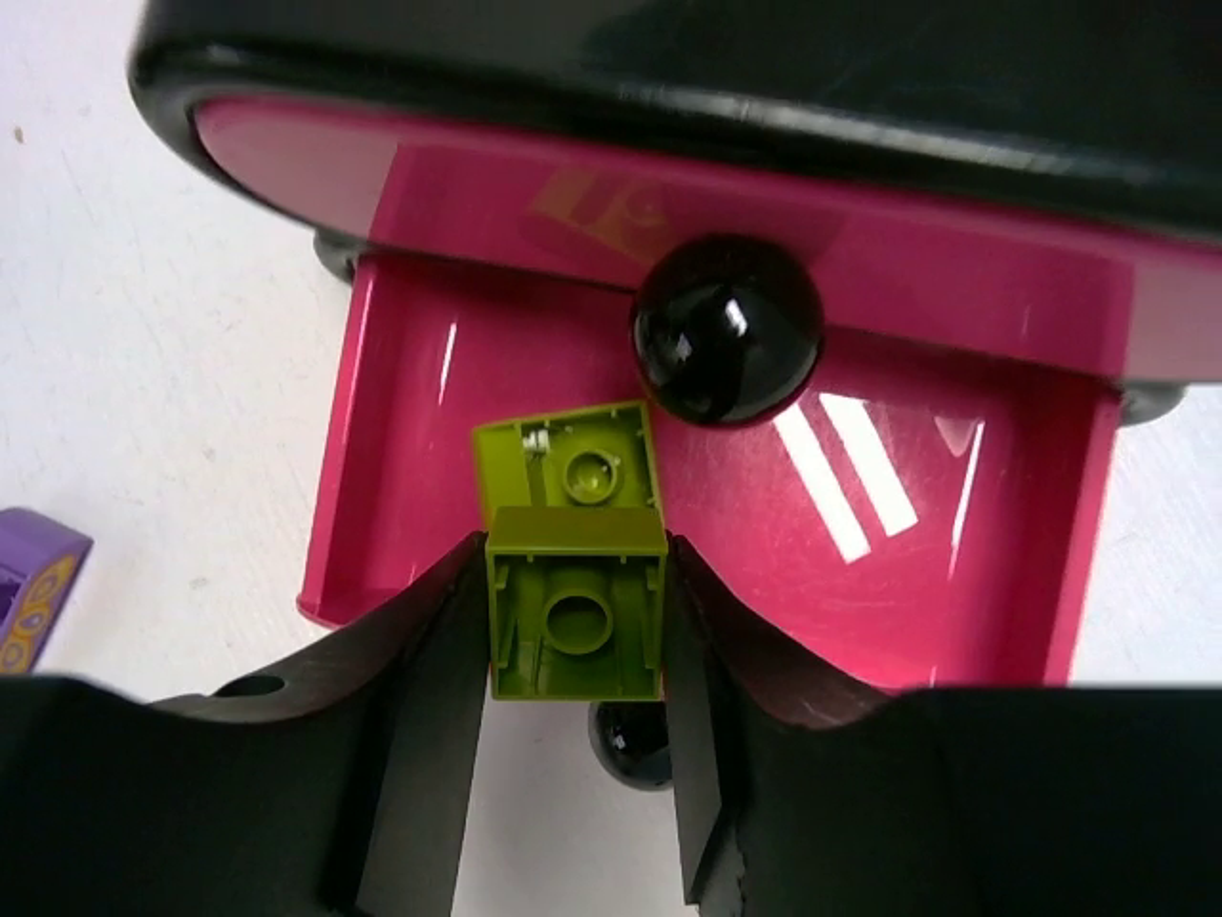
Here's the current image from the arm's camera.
(1) If the wrist camera were aimed at the dark round knob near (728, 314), which way should it pan to aim at the purple brick near (44, 554), left or right?
A) left
B) right
Solution: A)
(2) For the dark round knob and the purple brick near (44, 554) to be equally far from the camera by moving only the dark round knob, should the dark round knob go toward the camera or away from the camera?
A) away from the camera
B) toward the camera
Solution: A)
(3) If they were exactly equal in size, which would fill less of the frame: the dark round knob or the purple brick near (44, 554)?
A) the dark round knob
B) the purple brick
Solution: B)
(4) If the arm adds an item to the right end of the row formed by the purple brick near (44, 554) and the dark round knob, which one does it go next to, the dark round knob or the purple brick near (44, 554)?
A) the dark round knob
B) the purple brick
Solution: A)
